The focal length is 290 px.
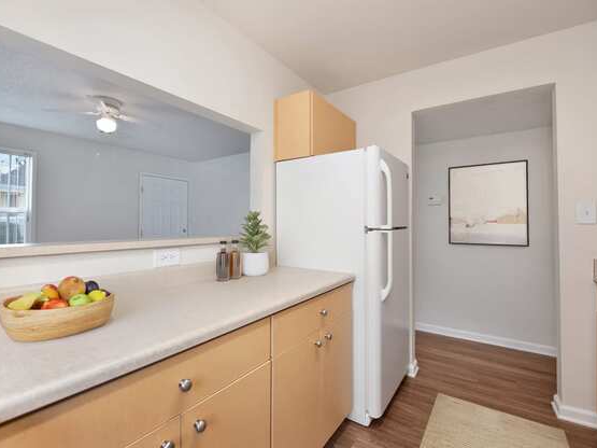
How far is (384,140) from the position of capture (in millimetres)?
2455

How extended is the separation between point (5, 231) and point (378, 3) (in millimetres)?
4796

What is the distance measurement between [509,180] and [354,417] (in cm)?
267

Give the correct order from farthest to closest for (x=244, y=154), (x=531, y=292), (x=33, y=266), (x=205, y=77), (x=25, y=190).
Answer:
(x=244, y=154)
(x=25, y=190)
(x=531, y=292)
(x=205, y=77)
(x=33, y=266)

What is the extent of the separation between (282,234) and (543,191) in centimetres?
260

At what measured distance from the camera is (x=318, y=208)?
186cm

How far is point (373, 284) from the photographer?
1682 millimetres

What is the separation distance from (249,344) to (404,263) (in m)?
1.50

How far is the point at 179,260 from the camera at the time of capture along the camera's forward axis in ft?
5.07

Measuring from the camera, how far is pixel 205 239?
1.70 m

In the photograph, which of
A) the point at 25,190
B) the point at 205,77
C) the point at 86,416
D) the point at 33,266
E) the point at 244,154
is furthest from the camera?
the point at 244,154

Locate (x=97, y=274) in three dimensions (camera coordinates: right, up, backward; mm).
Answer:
(-867, -215, -1212)

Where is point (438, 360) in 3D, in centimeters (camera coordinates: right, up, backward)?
(123, -120, -260)

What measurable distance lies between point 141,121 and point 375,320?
337 centimetres

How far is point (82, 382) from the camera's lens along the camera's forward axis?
0.58 m

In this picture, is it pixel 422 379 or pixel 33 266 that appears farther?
pixel 422 379

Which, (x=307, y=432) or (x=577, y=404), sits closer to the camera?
(x=307, y=432)

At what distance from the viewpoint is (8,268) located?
982 millimetres

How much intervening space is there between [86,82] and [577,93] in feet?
11.5

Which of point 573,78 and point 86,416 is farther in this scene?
point 573,78

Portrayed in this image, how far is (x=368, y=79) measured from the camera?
2486mm

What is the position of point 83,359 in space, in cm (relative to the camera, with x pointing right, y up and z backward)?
(-50, -31, -65)

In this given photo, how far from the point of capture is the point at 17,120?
3.40 meters
